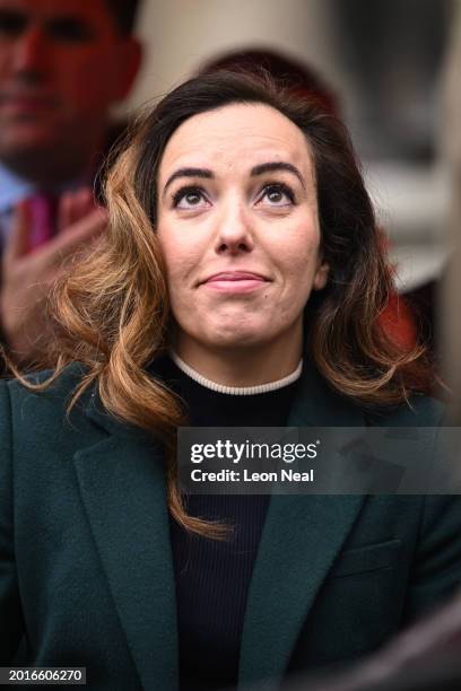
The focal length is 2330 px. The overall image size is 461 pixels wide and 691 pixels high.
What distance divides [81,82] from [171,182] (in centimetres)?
288

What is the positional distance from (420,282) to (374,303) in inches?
90.6

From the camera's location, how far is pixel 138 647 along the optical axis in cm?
424

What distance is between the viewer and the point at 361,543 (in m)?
4.55

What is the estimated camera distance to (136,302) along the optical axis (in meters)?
4.75

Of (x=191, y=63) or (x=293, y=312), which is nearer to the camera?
(x=293, y=312)

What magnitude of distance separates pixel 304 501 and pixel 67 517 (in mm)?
483

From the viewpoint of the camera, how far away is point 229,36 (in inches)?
324

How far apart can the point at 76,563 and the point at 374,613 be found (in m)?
0.59

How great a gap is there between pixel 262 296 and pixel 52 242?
8.81 ft

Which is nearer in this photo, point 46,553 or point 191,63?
point 46,553

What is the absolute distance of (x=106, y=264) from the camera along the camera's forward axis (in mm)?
4910

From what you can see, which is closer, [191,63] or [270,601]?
[270,601]

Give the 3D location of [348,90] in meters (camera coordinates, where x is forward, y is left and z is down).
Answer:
(8.79, -0.45, -0.96)

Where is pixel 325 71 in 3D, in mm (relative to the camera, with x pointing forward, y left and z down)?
(8664, -355, -1019)

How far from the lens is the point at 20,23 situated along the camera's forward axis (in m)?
7.36

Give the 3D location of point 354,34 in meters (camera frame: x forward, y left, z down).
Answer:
(8.91, -0.47, -1.19)

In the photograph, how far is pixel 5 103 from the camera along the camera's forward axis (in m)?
7.39

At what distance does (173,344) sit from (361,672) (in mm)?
2377

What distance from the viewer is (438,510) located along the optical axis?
15.4ft

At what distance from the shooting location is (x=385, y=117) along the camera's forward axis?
9.77 meters
